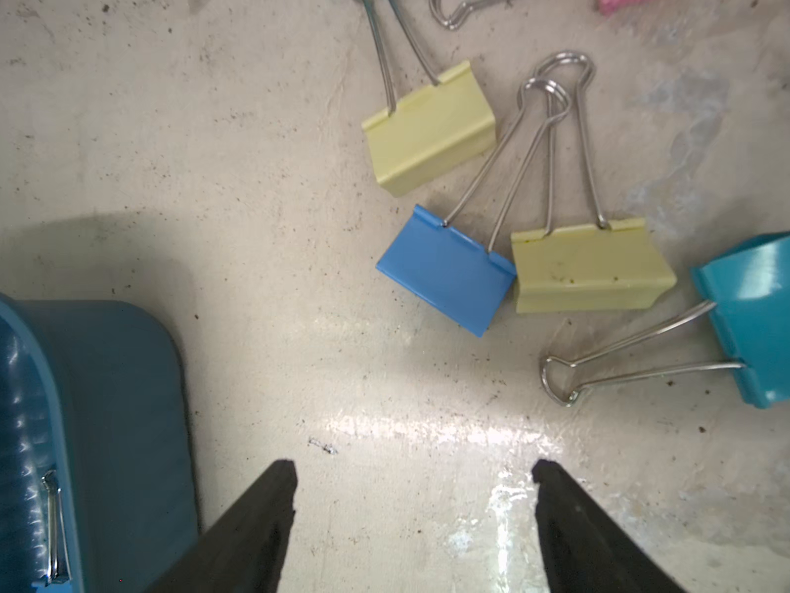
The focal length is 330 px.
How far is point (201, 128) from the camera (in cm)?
18.3
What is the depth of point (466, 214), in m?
0.154
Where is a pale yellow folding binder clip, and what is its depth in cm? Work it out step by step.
Pixel: (595, 266)
Edge pixels: (578, 52), (597, 310)
Size in pixels = √((597 - 578)² + (310 - 52)²) = 259 px
Physical size ≈ 9.9 cm
Depth = focal length × physical size / size in pixels = 330 × 9.9 / 259 = 12.6 cm
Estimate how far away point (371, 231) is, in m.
0.164
